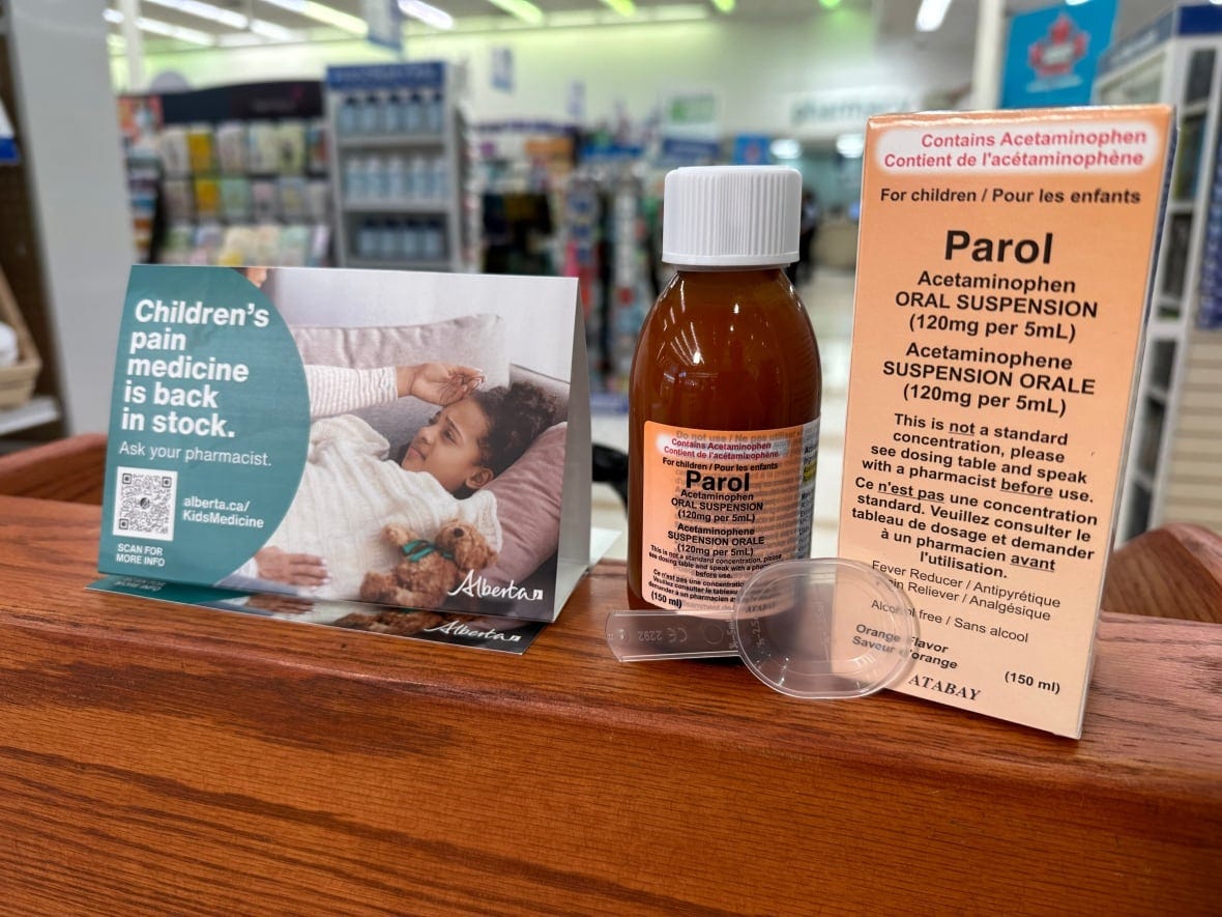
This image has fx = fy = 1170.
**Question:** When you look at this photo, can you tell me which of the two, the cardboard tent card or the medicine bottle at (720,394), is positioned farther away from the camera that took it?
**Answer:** the cardboard tent card

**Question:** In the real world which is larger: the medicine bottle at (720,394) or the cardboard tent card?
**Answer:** the cardboard tent card

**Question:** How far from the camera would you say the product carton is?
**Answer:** 0.290 meters

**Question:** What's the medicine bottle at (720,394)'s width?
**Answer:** 0.051 meters

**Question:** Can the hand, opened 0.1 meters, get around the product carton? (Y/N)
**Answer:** Y

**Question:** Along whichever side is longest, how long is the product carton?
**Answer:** 0.148 meters

